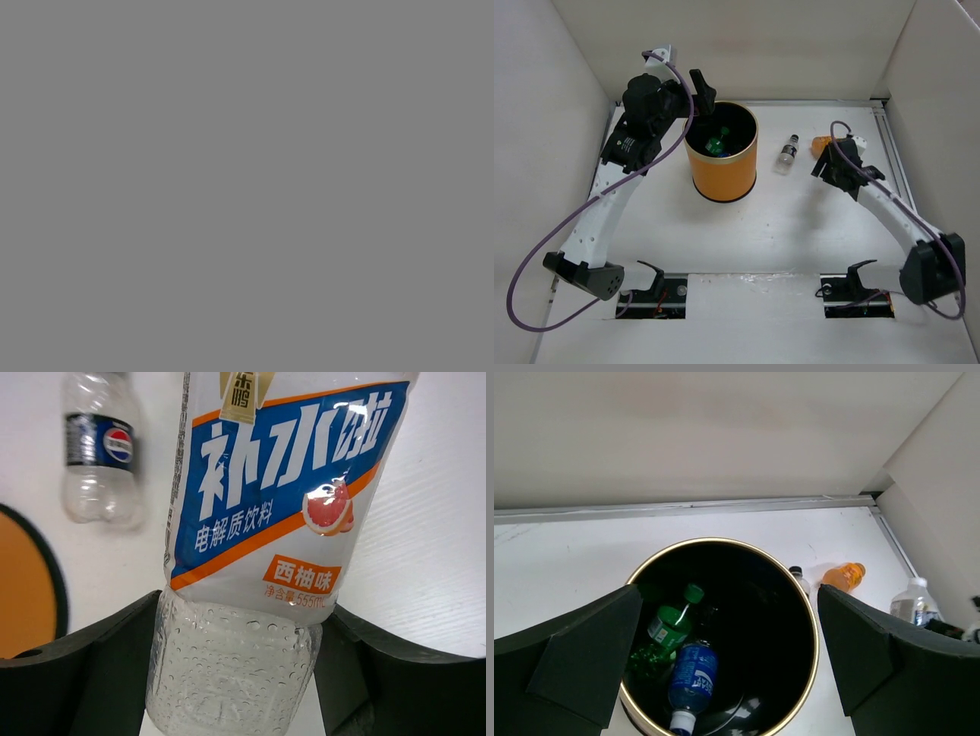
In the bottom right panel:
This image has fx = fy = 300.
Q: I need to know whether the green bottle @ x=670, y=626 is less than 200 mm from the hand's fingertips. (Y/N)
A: N
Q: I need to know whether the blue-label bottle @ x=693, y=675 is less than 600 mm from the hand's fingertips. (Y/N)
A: Y
